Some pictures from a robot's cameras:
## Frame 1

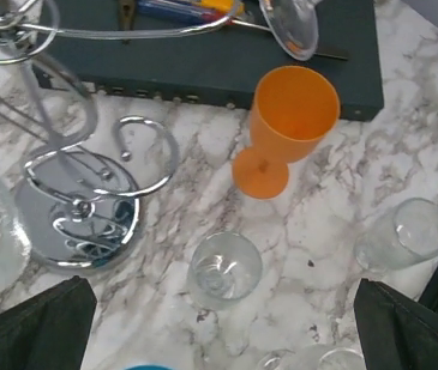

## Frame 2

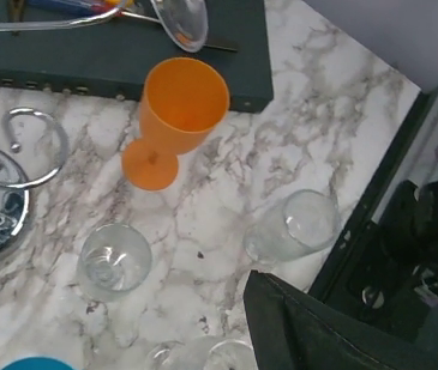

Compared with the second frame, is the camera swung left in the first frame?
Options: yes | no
yes
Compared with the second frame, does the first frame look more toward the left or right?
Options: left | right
left
